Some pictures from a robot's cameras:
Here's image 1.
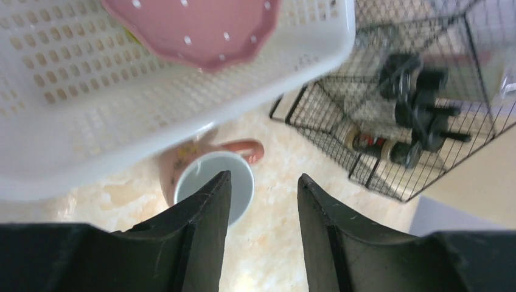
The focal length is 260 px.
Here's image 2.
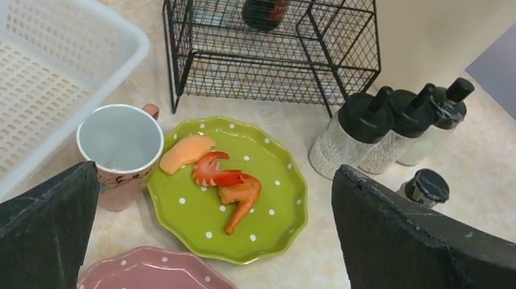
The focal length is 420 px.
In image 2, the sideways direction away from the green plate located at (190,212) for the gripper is right.
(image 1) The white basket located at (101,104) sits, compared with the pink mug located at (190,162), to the left in the photo.
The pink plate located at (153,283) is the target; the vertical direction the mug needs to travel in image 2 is down.
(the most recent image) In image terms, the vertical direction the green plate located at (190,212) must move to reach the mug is up.
